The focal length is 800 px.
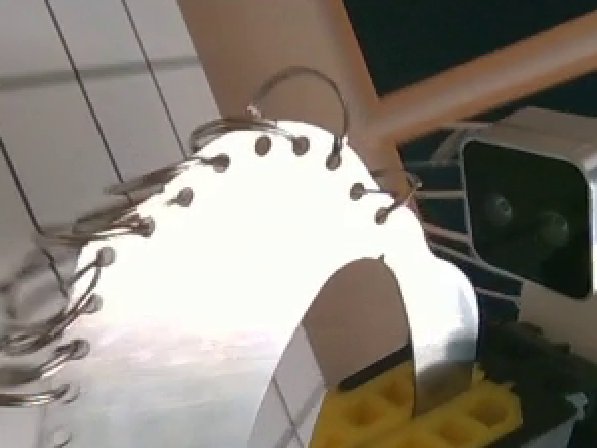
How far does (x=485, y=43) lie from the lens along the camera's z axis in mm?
700

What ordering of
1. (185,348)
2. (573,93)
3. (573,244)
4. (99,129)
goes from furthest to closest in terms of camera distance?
(573,93), (99,129), (573,244), (185,348)

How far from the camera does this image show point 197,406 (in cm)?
16.2

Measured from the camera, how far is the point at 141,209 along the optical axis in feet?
0.484

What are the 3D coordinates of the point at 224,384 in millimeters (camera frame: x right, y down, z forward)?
(-16, 34, 164)

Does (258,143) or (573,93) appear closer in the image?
(258,143)

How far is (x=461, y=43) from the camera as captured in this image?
0.705 metres

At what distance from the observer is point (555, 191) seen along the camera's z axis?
0.694 feet

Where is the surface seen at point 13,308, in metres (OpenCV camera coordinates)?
(-0.141, 0.041, 0.378)

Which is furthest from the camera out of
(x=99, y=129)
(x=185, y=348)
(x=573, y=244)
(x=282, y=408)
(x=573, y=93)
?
(x=573, y=93)

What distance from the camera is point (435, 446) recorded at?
19.6cm

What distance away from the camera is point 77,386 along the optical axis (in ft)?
0.483

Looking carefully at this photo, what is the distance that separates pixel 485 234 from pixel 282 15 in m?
0.541

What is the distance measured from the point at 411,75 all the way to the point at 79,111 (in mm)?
332

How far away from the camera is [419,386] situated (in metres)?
0.207

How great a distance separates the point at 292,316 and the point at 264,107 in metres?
0.599

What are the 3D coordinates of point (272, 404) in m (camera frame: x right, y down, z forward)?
(-0.020, 0.138, 0.602)

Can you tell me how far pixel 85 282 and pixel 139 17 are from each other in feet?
1.630

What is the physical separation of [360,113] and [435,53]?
3.12 inches

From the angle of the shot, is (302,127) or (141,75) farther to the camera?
(141,75)

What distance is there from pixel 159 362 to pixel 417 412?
8.1cm

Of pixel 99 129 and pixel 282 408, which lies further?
pixel 282 408

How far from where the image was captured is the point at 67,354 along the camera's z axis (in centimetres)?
14.5
